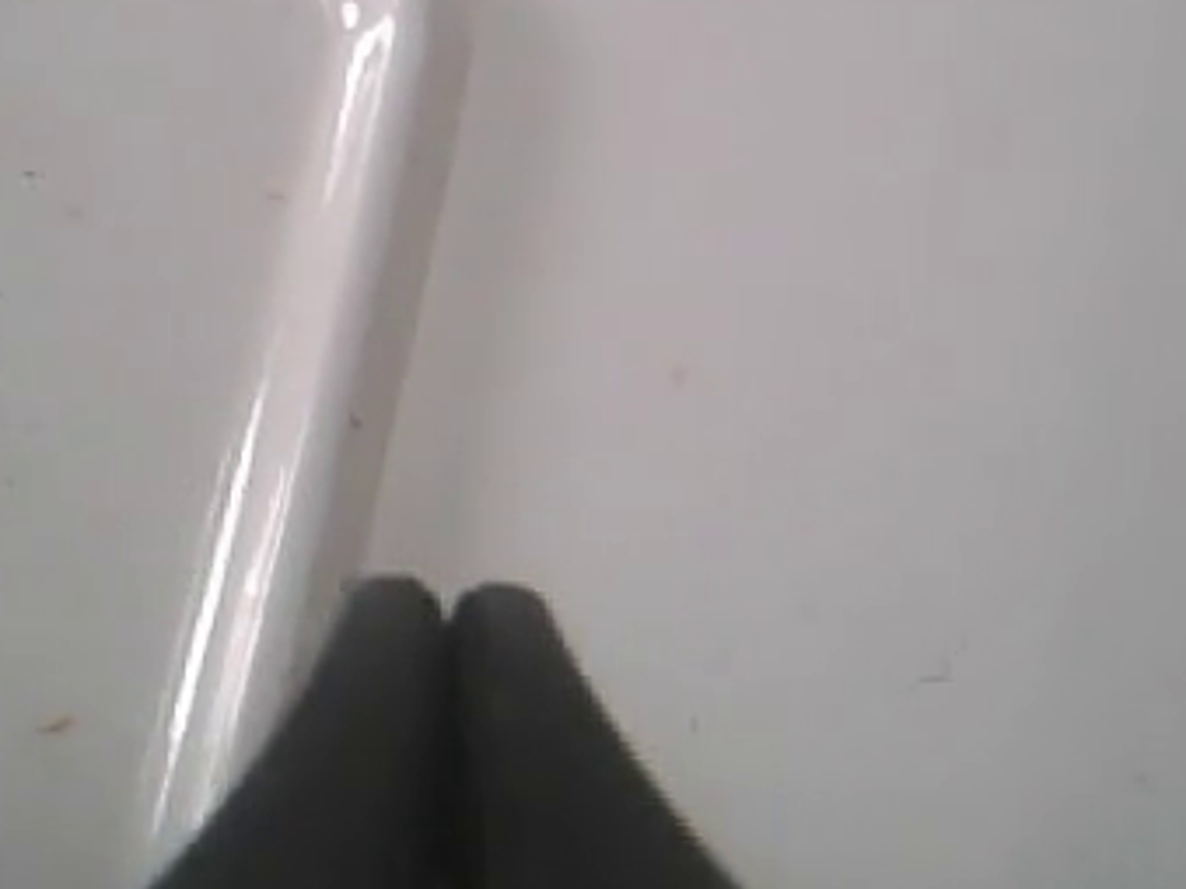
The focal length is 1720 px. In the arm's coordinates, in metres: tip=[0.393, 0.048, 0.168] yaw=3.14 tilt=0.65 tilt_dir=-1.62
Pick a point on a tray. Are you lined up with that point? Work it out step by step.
Tray: pixel (327, 302)
Where the gripper would land if lowered vertically: (382, 758)
Gap right in the image ≈ -0.011 m
Gap up in the image ≈ 0.074 m
Image right, in the arm's axes = (cos(yaw), sin(yaw)) = (cos(3.14), sin(3.14)) = (-1.000, 0.002)
Image up, in the arm's axes = (-sin(yaw), cos(yaw)) = (-0.002, -1.000)
Move = gap right × image right + gap up × image up = -0.011 × (-1.000, 0.002) + 0.074 × (-0.002, -1.000) = (0.011, -0.074) m
Goal = tip + move = (0.393, 0.048) + (0.011, -0.074) = (0.404, -0.026) m
Length of the move = √(0.011² + (-0.074)²) = 0.075 m
Lined up (within 0.02 m)? 0.075 ≥ 0.02, so no
